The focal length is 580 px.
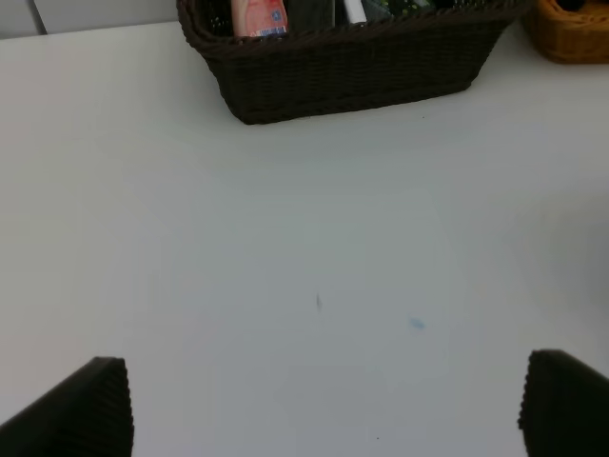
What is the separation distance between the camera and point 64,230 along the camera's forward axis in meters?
0.433

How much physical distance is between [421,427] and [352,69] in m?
0.275

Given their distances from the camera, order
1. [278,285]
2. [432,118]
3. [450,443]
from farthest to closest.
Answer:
[432,118], [278,285], [450,443]

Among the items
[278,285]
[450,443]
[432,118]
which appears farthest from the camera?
[432,118]

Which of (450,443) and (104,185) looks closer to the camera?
(450,443)

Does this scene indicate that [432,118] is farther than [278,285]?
Yes

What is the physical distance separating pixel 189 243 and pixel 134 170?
8.8 centimetres

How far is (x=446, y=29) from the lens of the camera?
0.445m

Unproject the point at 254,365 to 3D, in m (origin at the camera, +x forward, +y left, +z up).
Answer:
(0.368, 0.031, -0.089)

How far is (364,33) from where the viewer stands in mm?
426

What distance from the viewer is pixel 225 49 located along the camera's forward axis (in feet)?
1.386

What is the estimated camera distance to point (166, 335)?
0.381 m

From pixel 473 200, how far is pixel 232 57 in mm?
212

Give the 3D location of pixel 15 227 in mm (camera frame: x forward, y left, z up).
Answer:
(435, 215, -1)

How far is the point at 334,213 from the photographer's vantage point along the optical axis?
442 mm

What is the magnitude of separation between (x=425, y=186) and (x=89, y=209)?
260 millimetres

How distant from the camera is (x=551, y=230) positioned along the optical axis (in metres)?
0.430

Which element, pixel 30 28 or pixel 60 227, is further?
pixel 30 28

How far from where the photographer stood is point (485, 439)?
340mm

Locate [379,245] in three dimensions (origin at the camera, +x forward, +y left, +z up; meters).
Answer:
(0.423, -0.055, -0.014)

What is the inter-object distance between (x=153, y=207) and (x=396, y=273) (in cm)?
19.1

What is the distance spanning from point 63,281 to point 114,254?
38 mm

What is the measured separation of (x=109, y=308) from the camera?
15.50 inches
